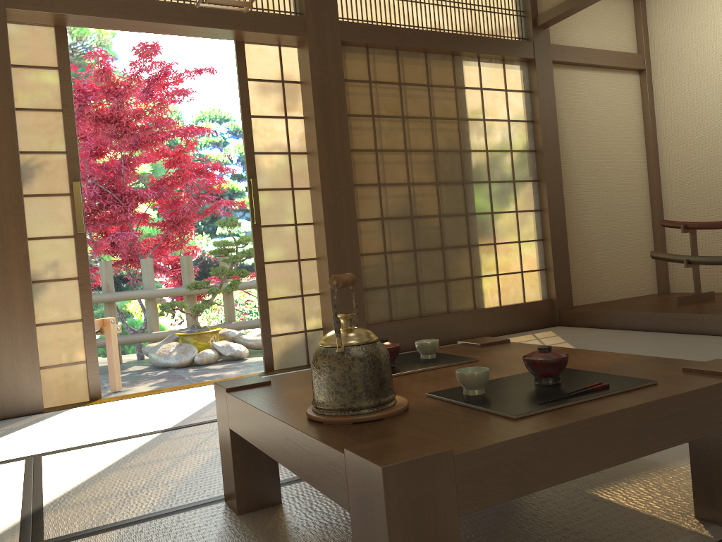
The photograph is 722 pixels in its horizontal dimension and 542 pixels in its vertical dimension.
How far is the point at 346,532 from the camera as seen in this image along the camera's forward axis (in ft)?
5.04

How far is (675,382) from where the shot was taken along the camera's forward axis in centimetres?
134

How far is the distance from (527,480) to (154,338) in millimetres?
5745

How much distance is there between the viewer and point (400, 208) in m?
4.64

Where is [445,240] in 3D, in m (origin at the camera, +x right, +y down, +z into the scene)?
(0.65, -0.24, 4.82)

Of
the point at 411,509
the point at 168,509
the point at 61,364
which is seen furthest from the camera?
the point at 61,364

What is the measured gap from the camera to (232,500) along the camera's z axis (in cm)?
174

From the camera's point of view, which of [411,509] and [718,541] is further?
[718,541]

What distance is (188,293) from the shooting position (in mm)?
6466

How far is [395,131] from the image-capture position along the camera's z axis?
183 inches

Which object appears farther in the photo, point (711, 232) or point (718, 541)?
point (711, 232)

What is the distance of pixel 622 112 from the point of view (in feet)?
18.9

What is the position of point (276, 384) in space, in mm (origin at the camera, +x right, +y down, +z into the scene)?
(-236, 316, 1737)

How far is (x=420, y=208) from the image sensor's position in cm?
473

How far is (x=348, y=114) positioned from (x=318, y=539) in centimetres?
344

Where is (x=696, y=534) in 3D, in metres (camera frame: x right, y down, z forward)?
(0.73, 0.57, 1.36)

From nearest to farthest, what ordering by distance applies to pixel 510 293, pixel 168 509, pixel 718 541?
pixel 718 541 → pixel 168 509 → pixel 510 293

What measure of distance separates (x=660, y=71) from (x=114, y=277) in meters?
7.85

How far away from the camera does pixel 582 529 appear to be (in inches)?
56.6

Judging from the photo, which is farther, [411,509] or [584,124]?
[584,124]

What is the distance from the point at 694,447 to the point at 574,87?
4.66m

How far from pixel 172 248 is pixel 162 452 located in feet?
17.6

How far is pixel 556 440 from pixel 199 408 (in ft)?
7.92
